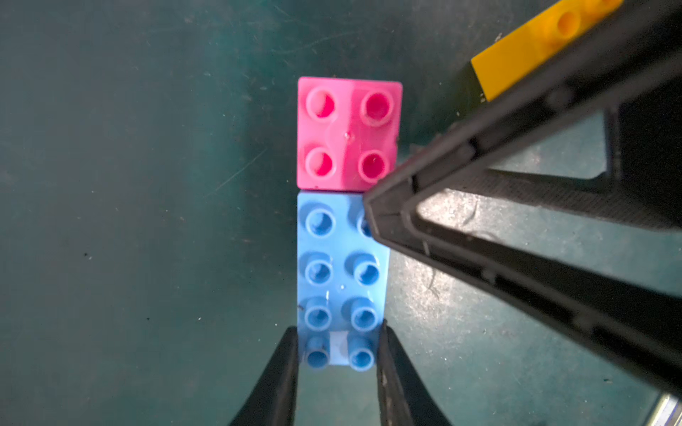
### When handing tools across in bottom-to-top image order, which of the pink brick at (348, 132) or the blue brick at (341, 272) passes over first?
The blue brick

### Sweeping your gaze down the frame from its upper edge, which would you notice first, the blue brick at (341, 272) or the pink brick at (348, 132)?
The pink brick

